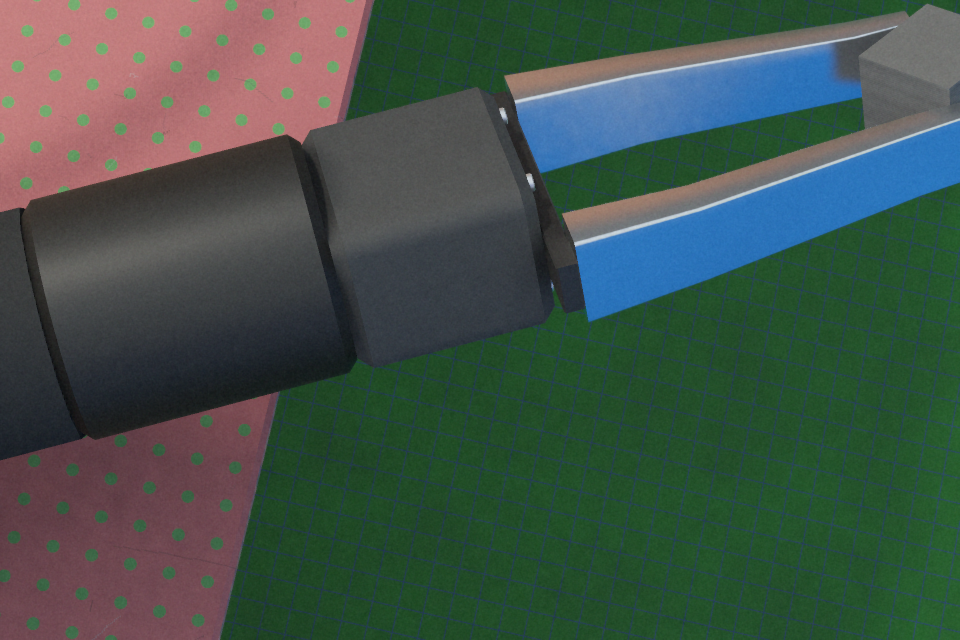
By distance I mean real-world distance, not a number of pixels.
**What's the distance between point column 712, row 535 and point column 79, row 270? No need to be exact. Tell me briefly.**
About 80 centimeters, straight-line.

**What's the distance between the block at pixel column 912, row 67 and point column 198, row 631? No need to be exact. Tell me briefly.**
About 27 centimeters, straight-line.

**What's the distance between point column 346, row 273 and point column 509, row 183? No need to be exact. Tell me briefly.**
About 5 centimeters, straight-line.

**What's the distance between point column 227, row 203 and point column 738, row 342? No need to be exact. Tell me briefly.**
About 80 centimeters, straight-line.

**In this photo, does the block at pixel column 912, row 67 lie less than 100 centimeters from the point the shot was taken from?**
yes

